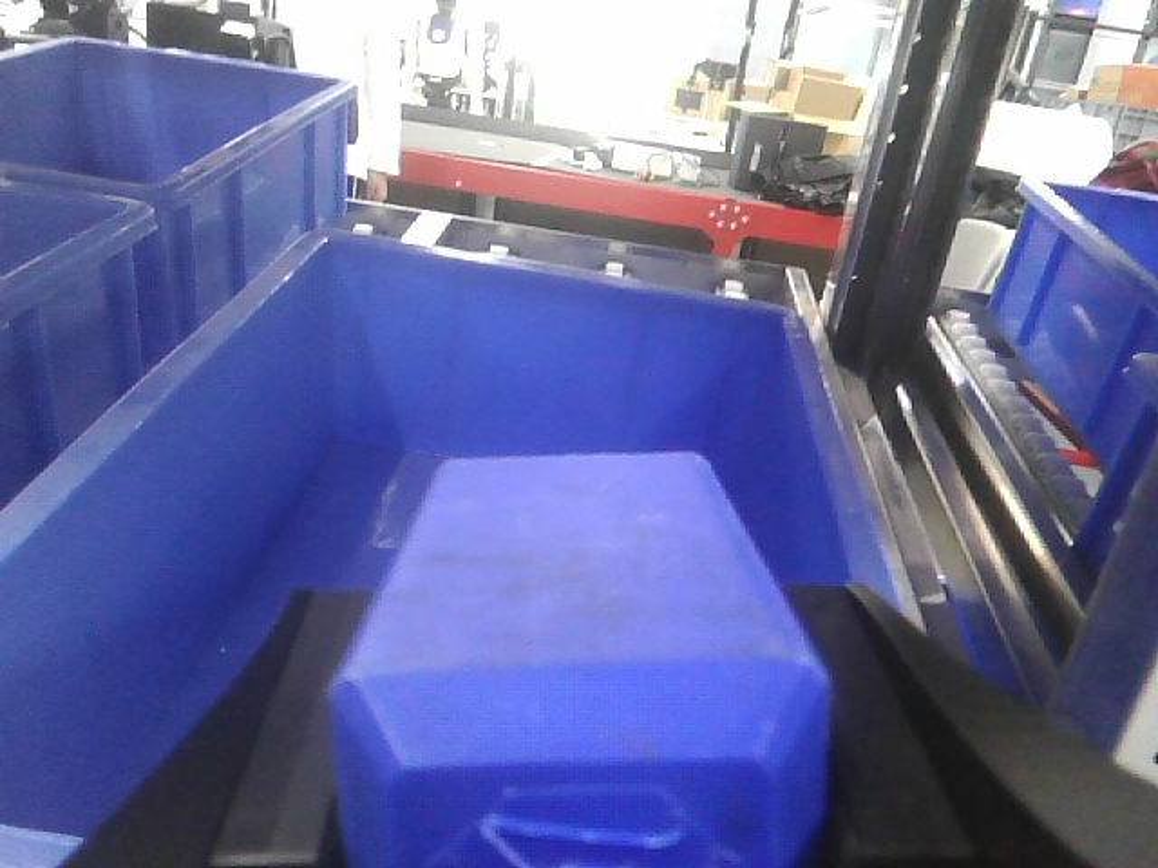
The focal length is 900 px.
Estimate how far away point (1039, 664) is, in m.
0.626
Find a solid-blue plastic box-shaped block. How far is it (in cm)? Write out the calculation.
Pixel: (581, 682)
Edge pixels: (348, 660), (816, 660)
Apparent size = 816 - 348 = 468 px
Physical size ~ 3.8 cm
Distance = focal length * physical size / apparent size = 900 * 3.8 / 468 = 7.3 cm
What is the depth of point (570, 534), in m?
0.095
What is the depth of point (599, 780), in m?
0.067
